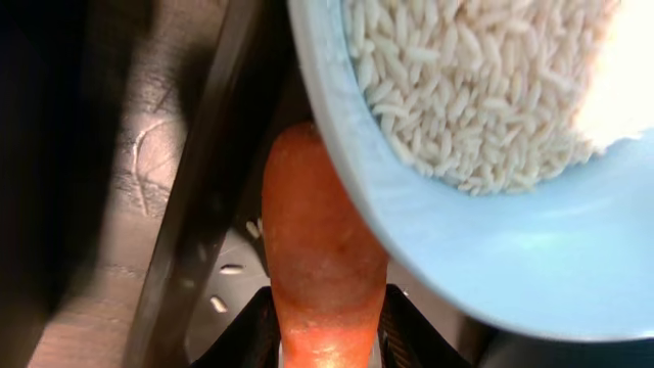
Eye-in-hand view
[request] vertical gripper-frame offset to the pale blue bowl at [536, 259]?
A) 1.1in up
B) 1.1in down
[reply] A) 1.1in up
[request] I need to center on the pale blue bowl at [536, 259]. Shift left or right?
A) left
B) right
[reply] B) right
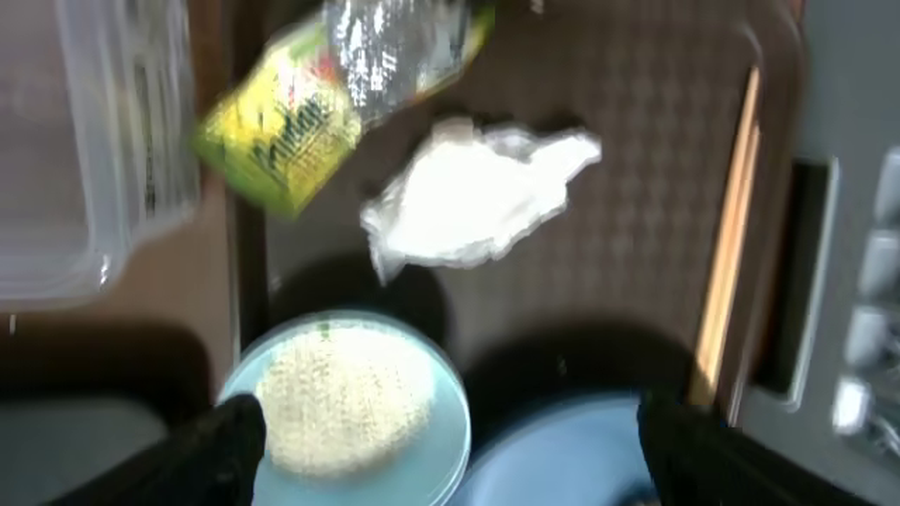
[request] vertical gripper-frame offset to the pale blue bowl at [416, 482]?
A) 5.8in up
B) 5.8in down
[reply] B) 5.8in down
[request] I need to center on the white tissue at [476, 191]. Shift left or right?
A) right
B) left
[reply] A) right
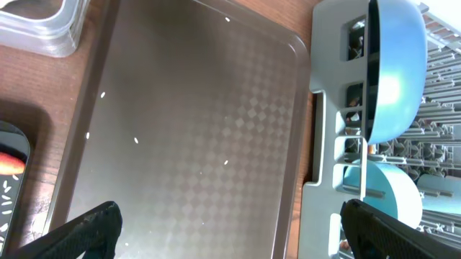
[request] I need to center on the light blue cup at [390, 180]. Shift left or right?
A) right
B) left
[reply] A) right
